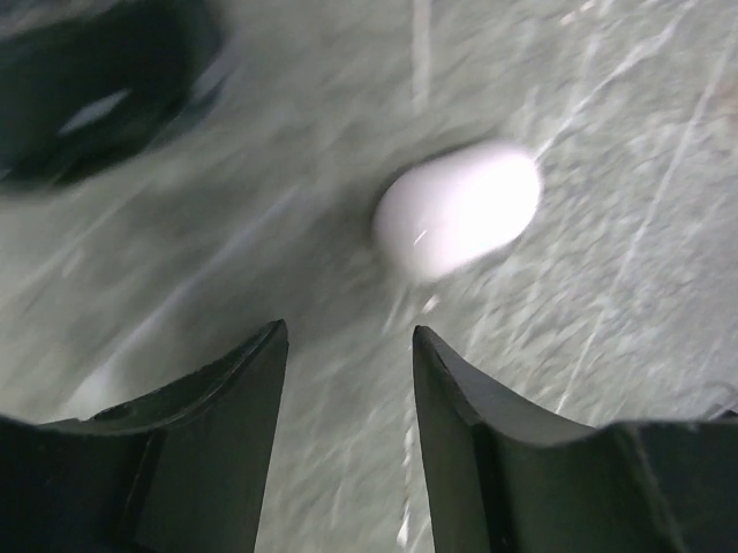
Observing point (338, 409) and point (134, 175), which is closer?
point (134, 175)

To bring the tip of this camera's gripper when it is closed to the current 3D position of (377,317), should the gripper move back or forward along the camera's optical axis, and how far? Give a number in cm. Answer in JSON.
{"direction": "forward", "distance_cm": 2.6}

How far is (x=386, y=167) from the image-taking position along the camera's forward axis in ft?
0.498

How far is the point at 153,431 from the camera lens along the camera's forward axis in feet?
0.206

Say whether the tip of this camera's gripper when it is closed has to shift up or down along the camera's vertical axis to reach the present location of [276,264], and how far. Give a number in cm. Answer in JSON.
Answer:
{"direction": "up", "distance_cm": 2.2}

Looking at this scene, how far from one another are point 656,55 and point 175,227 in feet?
0.722

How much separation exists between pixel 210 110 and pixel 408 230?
0.217 ft

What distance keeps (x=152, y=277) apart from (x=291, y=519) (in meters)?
0.127

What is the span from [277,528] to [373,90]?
0.177 meters

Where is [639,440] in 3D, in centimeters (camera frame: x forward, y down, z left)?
(3.5, 1.3, -2.1)

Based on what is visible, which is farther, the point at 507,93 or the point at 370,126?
the point at 507,93

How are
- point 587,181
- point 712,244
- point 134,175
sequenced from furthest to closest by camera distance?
point 712,244, point 587,181, point 134,175

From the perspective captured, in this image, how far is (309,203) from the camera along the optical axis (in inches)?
5.59

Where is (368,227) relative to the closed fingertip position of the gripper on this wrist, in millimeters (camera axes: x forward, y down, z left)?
(8, -36, -6)

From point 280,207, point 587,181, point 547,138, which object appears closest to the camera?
point 280,207

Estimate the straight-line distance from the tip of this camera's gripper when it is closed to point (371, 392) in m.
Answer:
0.050

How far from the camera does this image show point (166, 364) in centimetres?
13.7

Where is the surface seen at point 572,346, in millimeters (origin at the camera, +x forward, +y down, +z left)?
(263, 39, -120)

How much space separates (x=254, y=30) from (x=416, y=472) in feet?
0.677

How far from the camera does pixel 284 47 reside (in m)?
0.121

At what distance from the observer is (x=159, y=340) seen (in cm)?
13.3

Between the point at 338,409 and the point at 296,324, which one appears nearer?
the point at 296,324

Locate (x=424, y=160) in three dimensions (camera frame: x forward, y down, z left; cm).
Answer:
(15.9, -4.2, -2.0)

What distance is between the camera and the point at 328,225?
0.148 metres

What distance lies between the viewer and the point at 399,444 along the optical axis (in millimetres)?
212

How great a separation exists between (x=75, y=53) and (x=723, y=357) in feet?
1.757

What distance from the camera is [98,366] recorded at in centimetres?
12.7
